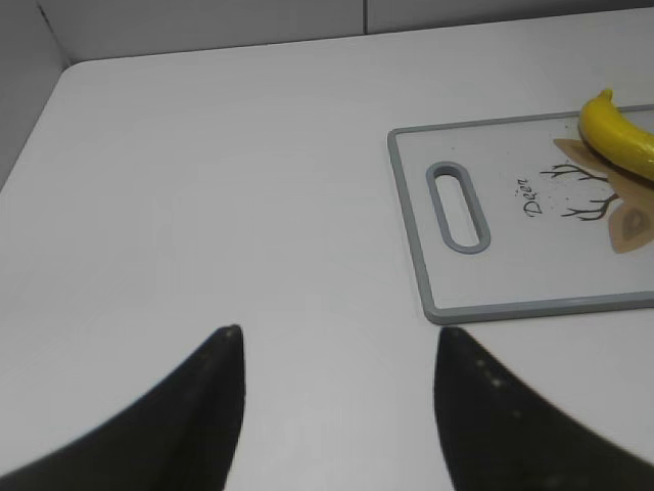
the board seen at <511, 266> side-to-side offset = Right 14 centimetres.
TCP to the board seen at <511, 266> along tool axis = 26 centimetres.
